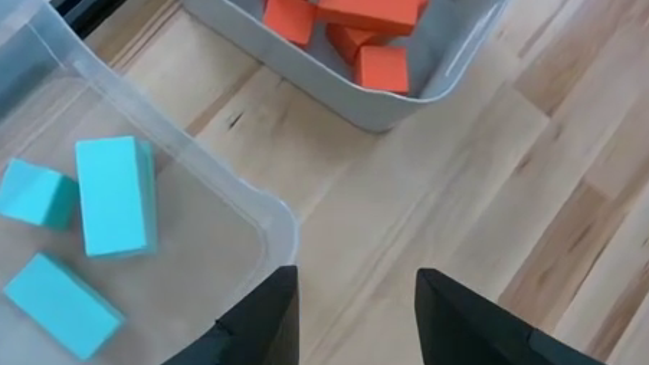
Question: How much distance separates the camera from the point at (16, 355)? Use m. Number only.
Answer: 0.257

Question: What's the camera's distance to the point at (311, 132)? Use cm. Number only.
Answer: 31.0

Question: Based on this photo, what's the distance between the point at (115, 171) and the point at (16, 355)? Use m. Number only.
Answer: 0.124

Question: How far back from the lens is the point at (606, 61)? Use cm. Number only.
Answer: 35.5

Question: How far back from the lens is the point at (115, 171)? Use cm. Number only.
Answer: 24.1

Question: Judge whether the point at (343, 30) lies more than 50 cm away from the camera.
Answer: Nope.

